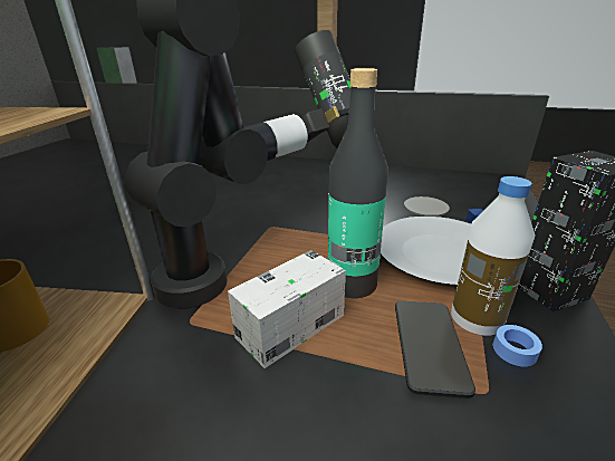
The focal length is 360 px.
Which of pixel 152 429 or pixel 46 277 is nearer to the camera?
pixel 152 429

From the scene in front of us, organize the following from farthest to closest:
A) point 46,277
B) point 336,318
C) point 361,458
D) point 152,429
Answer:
1. point 46,277
2. point 336,318
3. point 152,429
4. point 361,458

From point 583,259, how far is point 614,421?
18.9 centimetres

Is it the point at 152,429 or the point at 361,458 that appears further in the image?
the point at 152,429

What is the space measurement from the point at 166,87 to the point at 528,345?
523 millimetres

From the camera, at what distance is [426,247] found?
63.6cm

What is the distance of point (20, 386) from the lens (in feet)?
1.295

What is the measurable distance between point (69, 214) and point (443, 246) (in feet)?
2.534

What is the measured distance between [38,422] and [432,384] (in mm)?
403

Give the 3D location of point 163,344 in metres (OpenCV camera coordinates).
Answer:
(-0.180, 0.143, 0.453)

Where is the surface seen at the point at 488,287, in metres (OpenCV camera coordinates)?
(0.214, 0.067, 0.424)

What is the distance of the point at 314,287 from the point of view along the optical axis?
16.74 inches

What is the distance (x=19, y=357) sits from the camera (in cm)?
43.1

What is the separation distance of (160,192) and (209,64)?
165mm

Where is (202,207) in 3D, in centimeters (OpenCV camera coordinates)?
(-13.5, -3.0, 46.9)

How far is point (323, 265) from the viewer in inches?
18.31

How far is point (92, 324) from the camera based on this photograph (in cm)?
47.8

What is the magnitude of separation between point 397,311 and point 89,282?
1.550 ft

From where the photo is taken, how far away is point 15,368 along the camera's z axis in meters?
0.416

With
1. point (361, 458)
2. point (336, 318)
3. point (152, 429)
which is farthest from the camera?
point (336, 318)

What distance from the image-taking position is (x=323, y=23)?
190.1 centimetres

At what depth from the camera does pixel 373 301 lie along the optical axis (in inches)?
20.35
